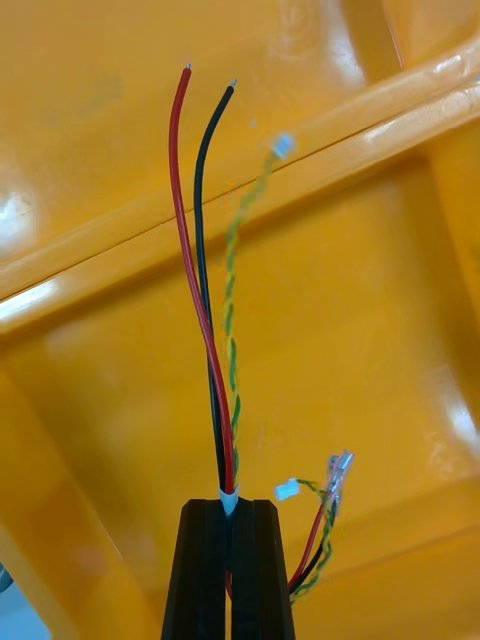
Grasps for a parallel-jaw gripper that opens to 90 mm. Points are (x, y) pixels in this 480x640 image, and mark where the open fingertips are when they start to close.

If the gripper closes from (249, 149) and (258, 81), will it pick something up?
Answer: No

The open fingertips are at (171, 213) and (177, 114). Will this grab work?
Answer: Yes

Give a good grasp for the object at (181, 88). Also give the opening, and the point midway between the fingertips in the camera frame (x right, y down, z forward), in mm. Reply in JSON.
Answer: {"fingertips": [[176, 191], [178, 138]], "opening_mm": 29, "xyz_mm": [-31, -90, 229]}

